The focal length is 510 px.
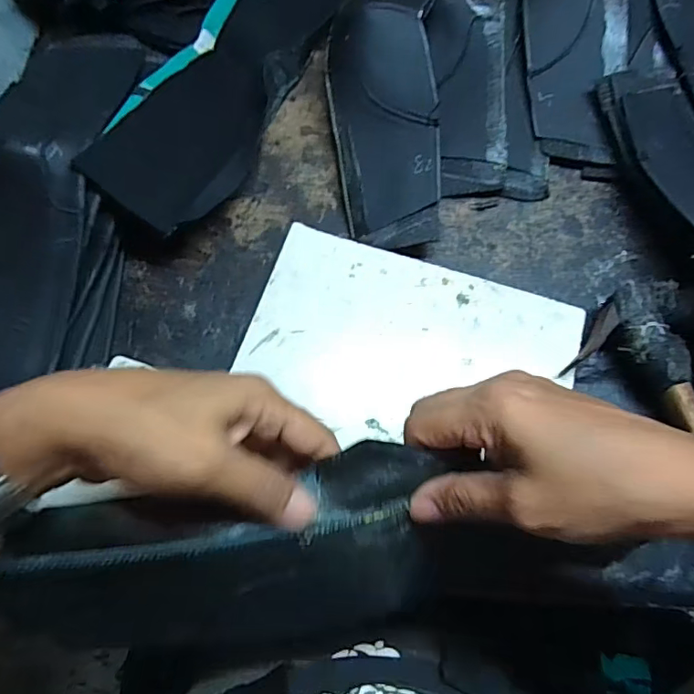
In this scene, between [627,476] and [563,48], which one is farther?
[563,48]

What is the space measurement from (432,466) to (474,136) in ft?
0.976

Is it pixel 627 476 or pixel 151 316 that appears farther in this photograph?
pixel 151 316

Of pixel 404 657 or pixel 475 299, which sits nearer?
pixel 404 657

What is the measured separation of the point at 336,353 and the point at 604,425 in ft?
0.622

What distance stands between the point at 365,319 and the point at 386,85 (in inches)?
7.12

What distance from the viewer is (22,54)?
46.4 cm

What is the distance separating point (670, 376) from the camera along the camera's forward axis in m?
0.326

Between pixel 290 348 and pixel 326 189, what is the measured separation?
0.487 feet

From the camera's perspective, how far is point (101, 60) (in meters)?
0.418

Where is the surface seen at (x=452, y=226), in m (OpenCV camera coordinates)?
(0.084, -0.096, 0.403)

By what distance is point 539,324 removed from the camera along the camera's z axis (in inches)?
13.90

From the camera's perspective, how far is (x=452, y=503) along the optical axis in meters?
0.228

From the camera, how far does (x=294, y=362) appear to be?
1.132 ft

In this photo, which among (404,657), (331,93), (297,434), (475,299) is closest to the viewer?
(297,434)

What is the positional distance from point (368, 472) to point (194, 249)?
0.806ft

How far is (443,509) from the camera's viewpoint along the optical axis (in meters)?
0.232

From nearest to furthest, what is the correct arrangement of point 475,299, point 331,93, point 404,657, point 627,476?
point 627,476, point 404,657, point 475,299, point 331,93

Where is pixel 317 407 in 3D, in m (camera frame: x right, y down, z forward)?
(-0.020, 0.040, 0.337)

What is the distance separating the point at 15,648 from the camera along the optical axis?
98.1 centimetres

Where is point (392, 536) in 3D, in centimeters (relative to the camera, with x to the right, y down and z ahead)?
(2.1, 8.9, 24.0)

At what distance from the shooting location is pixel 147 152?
1.242ft

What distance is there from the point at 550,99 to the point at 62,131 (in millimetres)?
376
